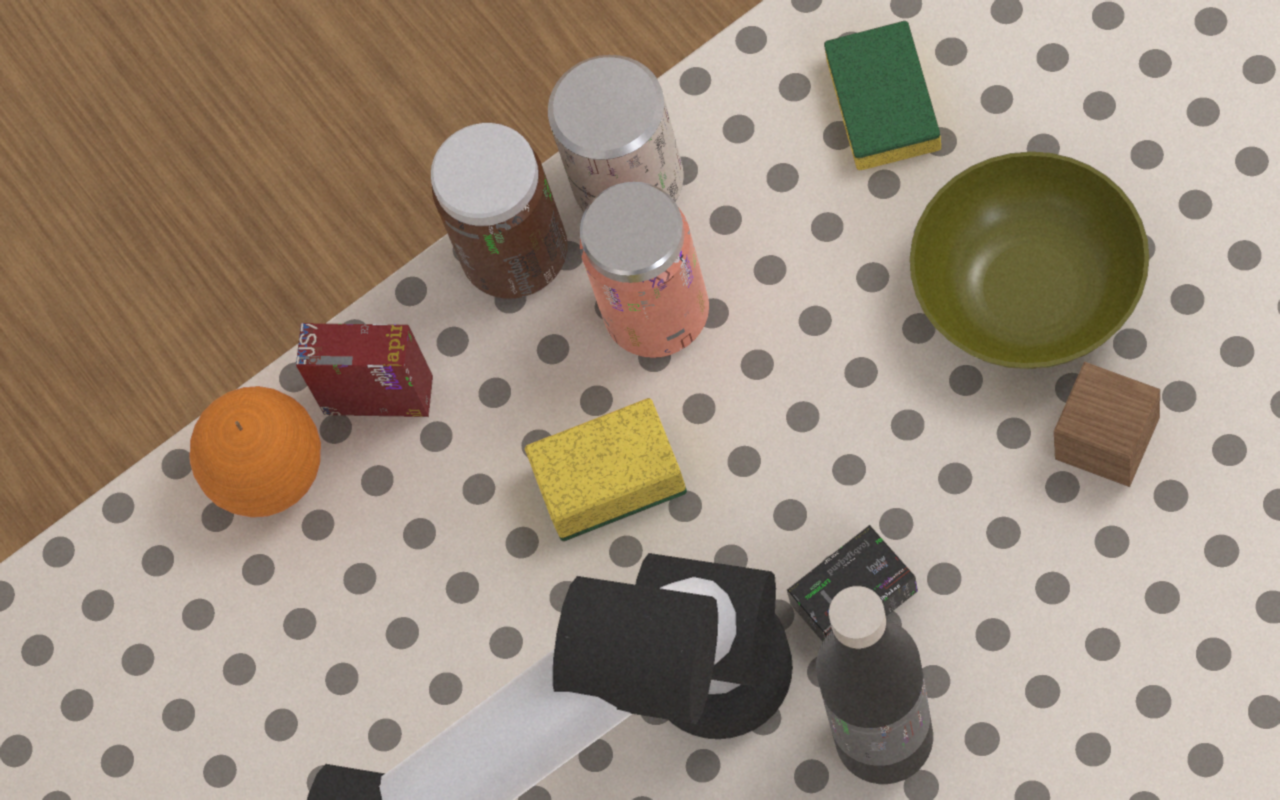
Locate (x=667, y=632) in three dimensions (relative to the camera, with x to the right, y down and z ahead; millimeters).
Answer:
(14, 122, 1753)

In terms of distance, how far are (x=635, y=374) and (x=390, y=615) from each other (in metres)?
0.221

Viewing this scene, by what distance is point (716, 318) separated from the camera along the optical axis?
7.077 feet

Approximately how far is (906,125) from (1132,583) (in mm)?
338

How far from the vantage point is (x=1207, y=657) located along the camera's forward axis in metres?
2.026

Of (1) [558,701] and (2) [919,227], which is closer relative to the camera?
(1) [558,701]

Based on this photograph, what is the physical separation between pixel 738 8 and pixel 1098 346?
4.160ft

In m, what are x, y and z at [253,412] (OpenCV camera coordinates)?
(-0.242, 0.008, 2.091)

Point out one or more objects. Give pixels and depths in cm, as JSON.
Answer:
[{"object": "can", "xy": [613, 128], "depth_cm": 209.6}, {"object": "bottle", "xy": [873, 690], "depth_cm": 187.9}]

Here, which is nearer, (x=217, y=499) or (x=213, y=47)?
(x=217, y=499)

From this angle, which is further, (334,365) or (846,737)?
(334,365)

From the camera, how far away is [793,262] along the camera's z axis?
216.5cm

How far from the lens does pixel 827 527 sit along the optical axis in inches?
82.34

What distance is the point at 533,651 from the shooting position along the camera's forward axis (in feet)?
6.841

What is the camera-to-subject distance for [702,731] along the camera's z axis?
6.664ft

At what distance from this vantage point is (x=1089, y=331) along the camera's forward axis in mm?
2104

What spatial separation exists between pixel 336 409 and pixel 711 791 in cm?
35.4

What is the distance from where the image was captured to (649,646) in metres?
1.751
